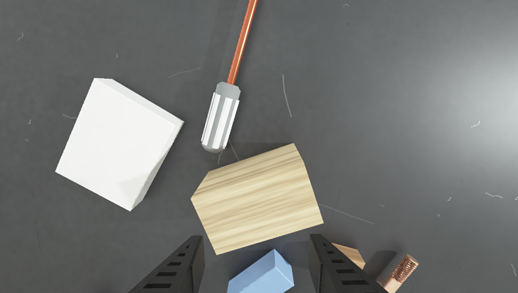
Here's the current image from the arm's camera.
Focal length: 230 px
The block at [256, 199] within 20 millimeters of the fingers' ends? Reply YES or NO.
NO
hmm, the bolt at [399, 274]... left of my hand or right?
right
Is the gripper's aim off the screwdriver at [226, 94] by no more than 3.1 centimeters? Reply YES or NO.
NO
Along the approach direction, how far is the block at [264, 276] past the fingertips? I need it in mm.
approx. 75 millimeters
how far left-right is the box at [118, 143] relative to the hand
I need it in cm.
10.8 centimeters to the left
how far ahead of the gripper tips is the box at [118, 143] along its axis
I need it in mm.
approx. 82 millimeters
